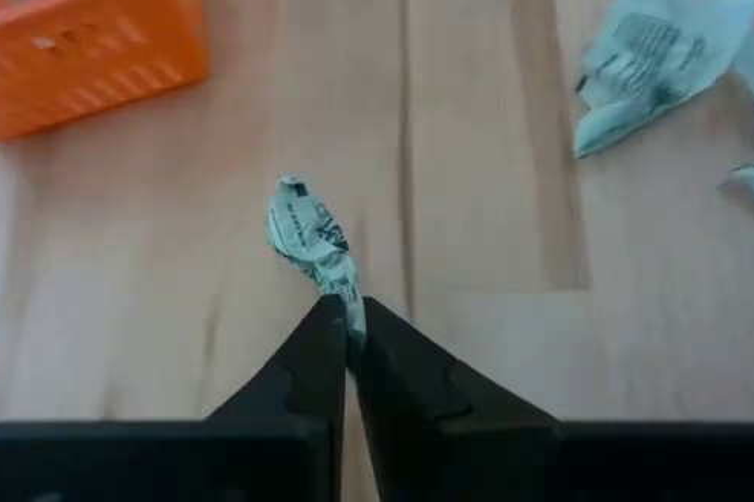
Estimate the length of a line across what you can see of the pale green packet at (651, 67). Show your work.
Actual span ≈ 2.8 cm
Edges: (597, 40), (699, 91)
Apparent span = √((699 - 597)² + (91 - 40)²) = 114 px
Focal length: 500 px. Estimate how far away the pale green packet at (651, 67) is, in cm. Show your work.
Distance from the camera = focal length × actual span / apparent span = 500 × 2.8 / 114 = 12.3 cm
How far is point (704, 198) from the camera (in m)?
0.122
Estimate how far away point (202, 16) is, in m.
0.169
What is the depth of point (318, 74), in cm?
15.8
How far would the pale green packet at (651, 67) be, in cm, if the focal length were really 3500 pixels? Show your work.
Distance from the camera = focal length × actual span / apparent span = 3500 × 2.8 / 114 = 86.0 cm
